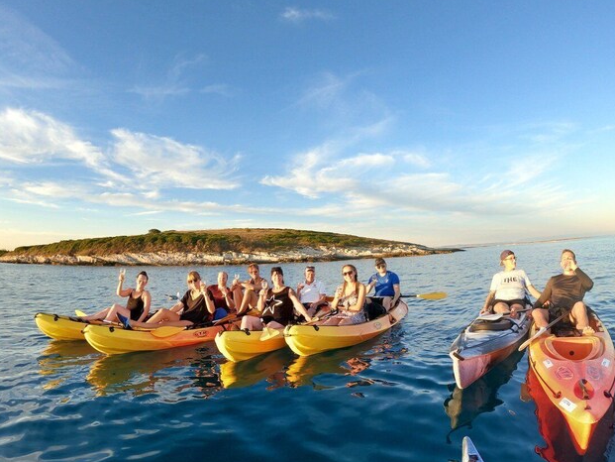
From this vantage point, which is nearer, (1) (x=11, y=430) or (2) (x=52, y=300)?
(1) (x=11, y=430)

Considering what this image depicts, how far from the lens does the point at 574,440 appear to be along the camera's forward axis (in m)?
5.29

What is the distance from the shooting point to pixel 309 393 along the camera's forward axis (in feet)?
26.4

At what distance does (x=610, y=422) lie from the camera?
5857 millimetres

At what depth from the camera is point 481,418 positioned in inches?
254

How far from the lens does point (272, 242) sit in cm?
7941

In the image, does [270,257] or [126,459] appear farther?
[270,257]

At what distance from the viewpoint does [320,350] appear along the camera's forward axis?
10.7 metres

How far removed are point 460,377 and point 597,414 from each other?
245 centimetres

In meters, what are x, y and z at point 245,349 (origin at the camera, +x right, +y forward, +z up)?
(-1.61, 10.36, -3.10)

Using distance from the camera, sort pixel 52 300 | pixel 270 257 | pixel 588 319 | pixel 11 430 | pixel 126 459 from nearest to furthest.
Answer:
pixel 126 459
pixel 11 430
pixel 588 319
pixel 52 300
pixel 270 257

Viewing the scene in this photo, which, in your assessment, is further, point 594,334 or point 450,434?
point 594,334

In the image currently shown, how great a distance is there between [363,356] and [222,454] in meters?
5.55

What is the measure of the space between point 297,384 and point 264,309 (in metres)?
3.59

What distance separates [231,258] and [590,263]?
174 feet

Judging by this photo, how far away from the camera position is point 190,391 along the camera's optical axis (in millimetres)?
8464

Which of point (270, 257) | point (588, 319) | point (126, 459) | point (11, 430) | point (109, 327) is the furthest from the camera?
point (270, 257)

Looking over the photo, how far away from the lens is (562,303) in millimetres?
8944

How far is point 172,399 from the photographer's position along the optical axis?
801 centimetres

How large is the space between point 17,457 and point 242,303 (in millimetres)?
7435

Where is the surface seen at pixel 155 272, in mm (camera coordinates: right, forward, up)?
(-19654, 52049, -5359)

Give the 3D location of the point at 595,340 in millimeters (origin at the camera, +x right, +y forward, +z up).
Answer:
(5604, 7202, -2135)

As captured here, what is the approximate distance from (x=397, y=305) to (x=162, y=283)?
27.7m
